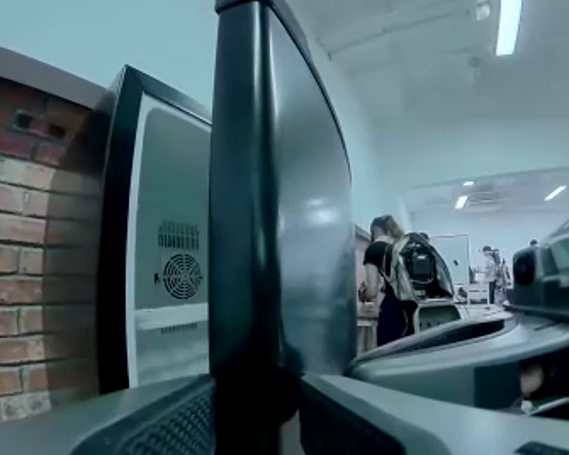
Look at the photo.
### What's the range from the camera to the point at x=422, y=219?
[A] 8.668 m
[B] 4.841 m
B

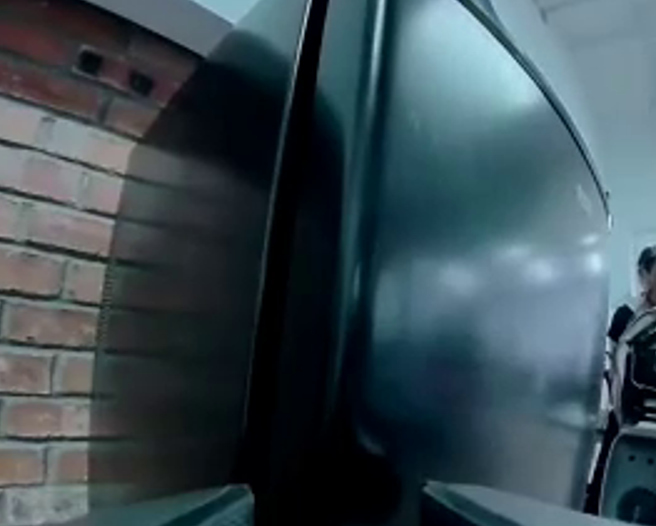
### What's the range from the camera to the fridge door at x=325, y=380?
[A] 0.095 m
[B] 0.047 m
A

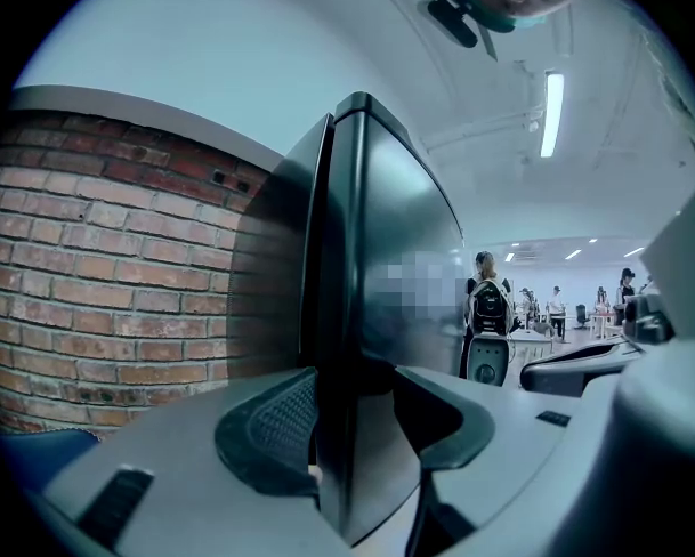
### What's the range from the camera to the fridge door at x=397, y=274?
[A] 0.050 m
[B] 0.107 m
B

